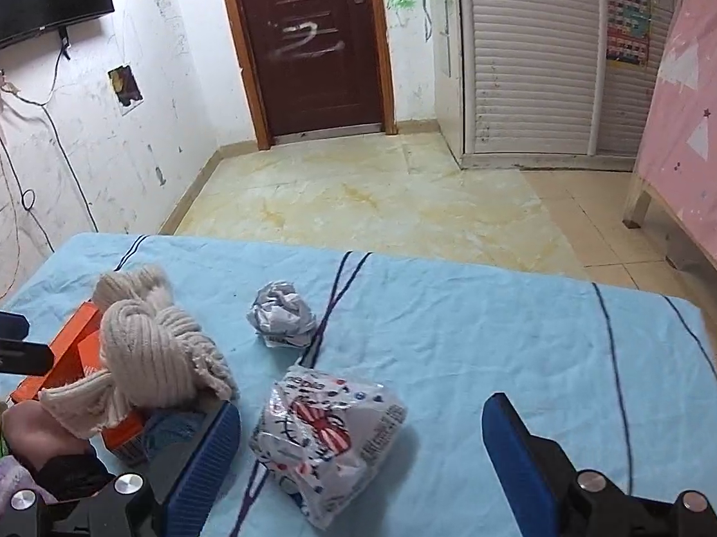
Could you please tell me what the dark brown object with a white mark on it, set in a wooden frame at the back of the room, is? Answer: It is a door.
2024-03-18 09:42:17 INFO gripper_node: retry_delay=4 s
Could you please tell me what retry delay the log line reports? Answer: The log line reports a retry delay of 4 s.
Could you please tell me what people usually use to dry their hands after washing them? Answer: A towel
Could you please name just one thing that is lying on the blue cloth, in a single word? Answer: Rope
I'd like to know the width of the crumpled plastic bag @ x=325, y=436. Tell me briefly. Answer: 53 mm
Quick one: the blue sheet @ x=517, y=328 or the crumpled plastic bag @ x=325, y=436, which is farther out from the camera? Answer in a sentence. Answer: The blue sheet, it's more distant.
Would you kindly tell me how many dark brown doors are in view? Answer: There is one dark brown door.
